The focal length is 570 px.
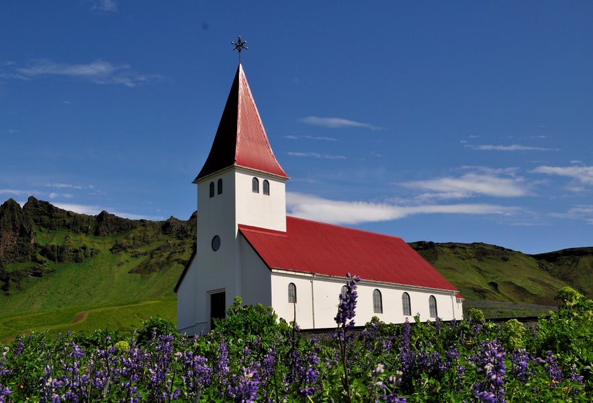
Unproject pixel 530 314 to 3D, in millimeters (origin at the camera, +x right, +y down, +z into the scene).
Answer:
(16037, 7742, 39281)

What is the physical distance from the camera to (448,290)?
133 feet

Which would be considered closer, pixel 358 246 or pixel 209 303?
pixel 209 303

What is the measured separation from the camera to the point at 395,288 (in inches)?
1430

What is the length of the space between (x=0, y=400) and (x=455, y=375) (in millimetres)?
4289

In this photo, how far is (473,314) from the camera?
19125mm

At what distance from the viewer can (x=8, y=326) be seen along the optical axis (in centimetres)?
5012

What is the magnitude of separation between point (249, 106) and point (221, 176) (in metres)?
5.54

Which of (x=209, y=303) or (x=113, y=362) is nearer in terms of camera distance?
(x=113, y=362)

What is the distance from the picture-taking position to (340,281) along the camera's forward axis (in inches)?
1300

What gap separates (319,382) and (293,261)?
26.0m

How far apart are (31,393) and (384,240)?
37.8 m

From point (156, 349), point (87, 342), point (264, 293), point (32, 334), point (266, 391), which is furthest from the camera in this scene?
point (264, 293)

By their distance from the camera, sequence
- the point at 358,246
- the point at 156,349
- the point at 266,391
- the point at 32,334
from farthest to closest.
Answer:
the point at 358,246, the point at 32,334, the point at 156,349, the point at 266,391

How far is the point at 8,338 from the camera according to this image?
4266 centimetres

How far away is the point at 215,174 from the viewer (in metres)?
33.5

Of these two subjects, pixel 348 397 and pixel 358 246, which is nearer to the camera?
pixel 348 397

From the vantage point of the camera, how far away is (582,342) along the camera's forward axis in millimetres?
10359

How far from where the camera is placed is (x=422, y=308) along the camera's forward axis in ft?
125

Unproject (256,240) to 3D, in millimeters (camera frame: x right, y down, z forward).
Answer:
(-2166, 2130, 31297)

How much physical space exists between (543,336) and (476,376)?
5672mm

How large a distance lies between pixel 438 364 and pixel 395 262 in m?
34.2

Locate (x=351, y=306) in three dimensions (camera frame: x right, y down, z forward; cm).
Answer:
(34, 64, 350)
